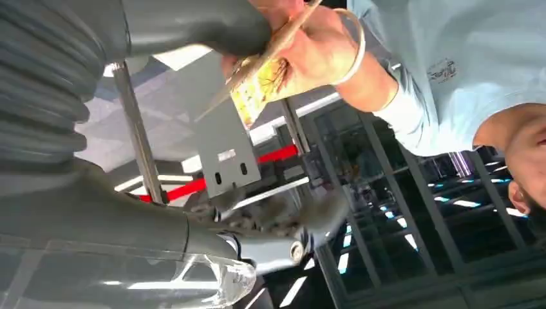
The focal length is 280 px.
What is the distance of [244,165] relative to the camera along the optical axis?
40.61 inches

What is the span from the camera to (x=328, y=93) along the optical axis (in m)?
3.343

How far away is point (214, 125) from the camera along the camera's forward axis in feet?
3.614

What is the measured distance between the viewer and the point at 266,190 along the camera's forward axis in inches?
37.40

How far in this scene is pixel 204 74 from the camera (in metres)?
1.175

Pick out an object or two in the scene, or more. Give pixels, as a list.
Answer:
- cards (261,76)

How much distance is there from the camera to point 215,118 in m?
1.109

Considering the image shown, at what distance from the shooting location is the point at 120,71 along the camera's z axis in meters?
1.496
